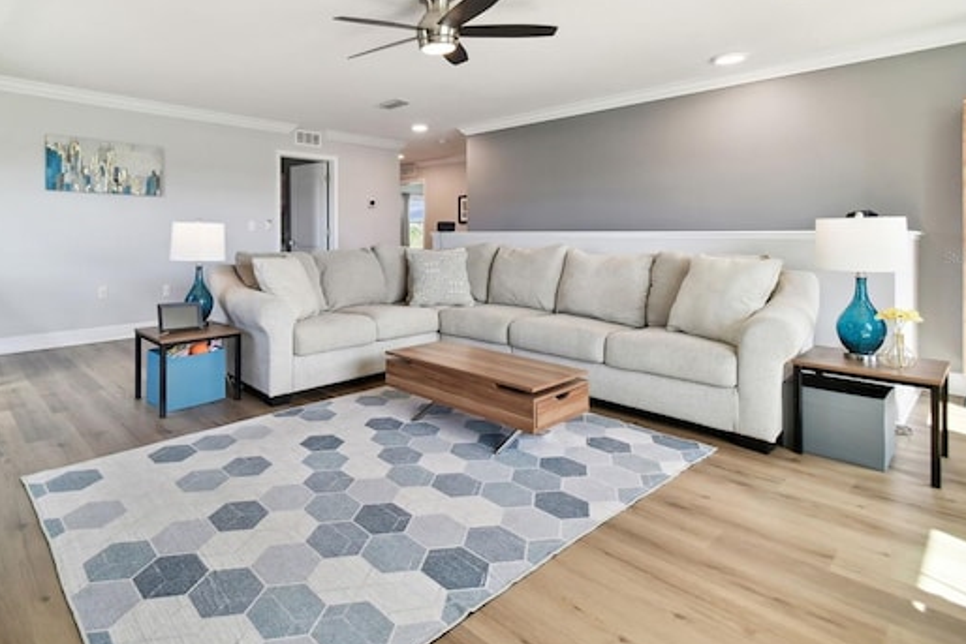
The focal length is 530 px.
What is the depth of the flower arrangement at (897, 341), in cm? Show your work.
Edges: (900, 307), (900, 367)
Actual size ≈ 28.6 cm
Size in pixels = 367 − 307 = 60 px
Distance = focal length × actual size ÷ size in pixels = 530 × 28.6 ÷ 60 = 252.6 cm
